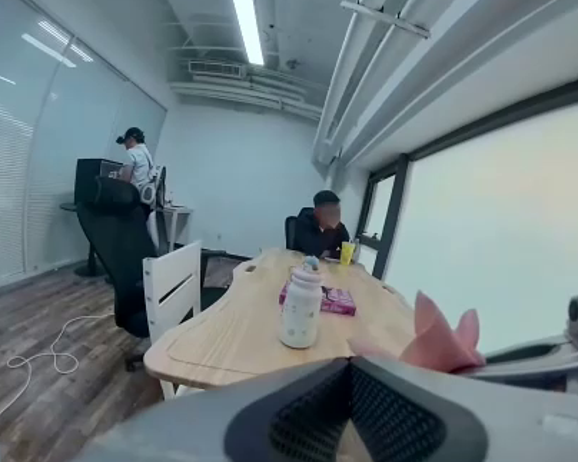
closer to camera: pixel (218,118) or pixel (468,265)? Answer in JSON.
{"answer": "pixel (468,265)"}
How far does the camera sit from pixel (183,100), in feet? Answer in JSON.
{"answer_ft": 12.0}
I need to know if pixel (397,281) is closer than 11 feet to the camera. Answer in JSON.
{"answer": true}
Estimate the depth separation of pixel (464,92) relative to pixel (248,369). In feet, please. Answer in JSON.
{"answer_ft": 1.2}
